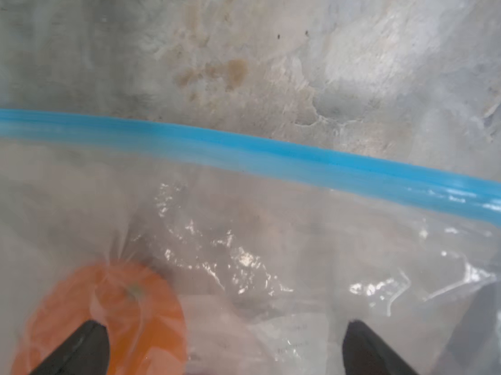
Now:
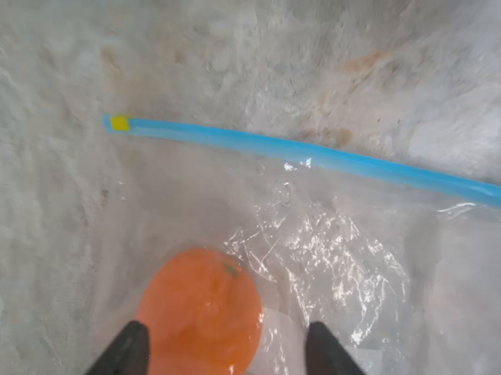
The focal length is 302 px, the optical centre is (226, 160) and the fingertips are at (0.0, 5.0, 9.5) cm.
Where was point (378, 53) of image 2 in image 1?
out of view
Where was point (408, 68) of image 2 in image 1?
out of view
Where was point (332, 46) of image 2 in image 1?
out of view
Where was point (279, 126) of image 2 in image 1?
[141, 76]
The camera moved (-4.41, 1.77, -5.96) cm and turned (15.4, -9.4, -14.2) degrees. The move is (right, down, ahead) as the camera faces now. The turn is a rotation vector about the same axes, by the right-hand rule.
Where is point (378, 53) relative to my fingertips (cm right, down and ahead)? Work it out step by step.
Same point in image 1: out of view, so can't triangulate
Depth by eye ≈ 17.5 cm
Right of the camera ≈ 8.9 cm
Down from the camera ≈ -5.8 cm
Offset = (right, down, depth) - fingertips = (8.9, -5.8, 17.5) - (0.0, 5.0, 9.5) = (8.9, -10.8, 8.0) cm
Between the fingers? no
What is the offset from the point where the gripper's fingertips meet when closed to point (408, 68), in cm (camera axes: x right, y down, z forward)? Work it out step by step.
Same point in image 1: out of view, so can't triangulate
Depth by eye ≈ 17.1 cm
Right of the camera ≈ 10.4 cm
Down from the camera ≈ -4.9 cm
Offset = (right, down, depth) - fingertips = (10.4, -4.9, 17.1) - (0.0, 5.0, 9.5) = (10.4, -9.9, 7.6) cm
Between the fingers? no
